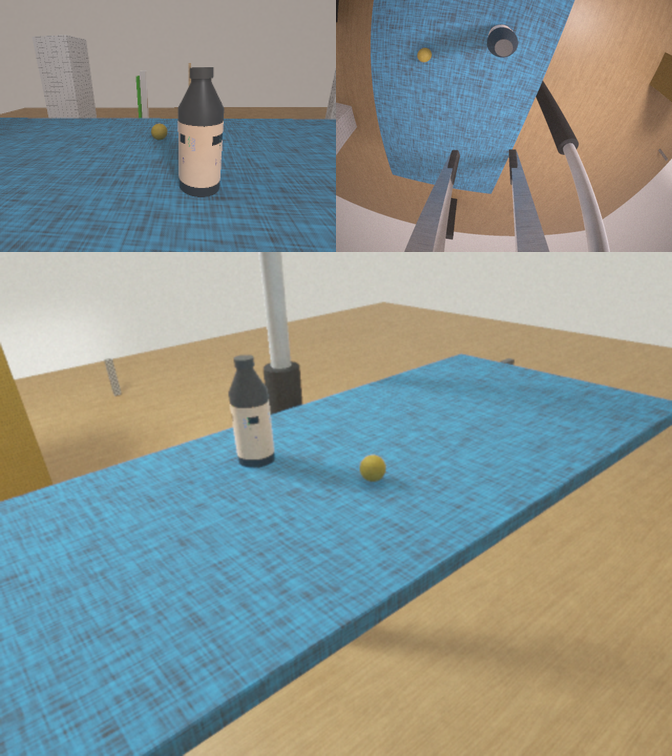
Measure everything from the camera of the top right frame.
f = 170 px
tcp to the ball along the approach axis, how far
Answer:
0.317 m along the approach axis.
tcp to the bottle along the approach axis, how far
Answer:
0.190 m along the approach axis.
The bottle is on the left or the right of the end effector?
Answer:
Right, judging by the image.
gripper to the ball: go left or go right?
Answer:
Left, I think.
